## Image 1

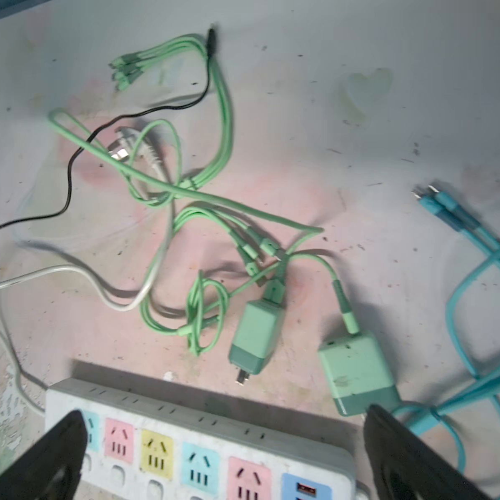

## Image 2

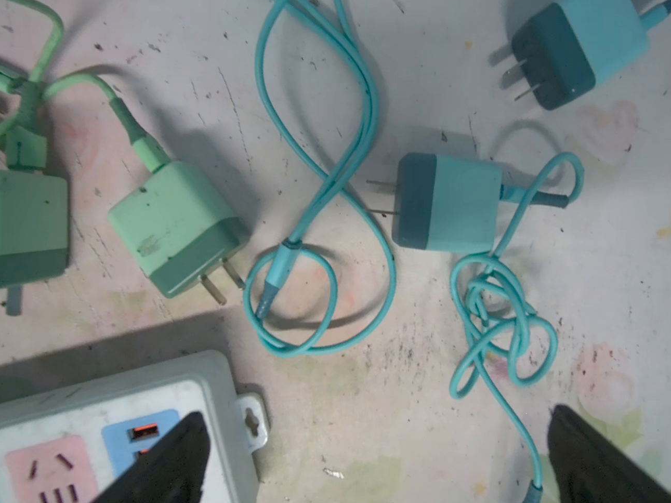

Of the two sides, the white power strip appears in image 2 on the left.
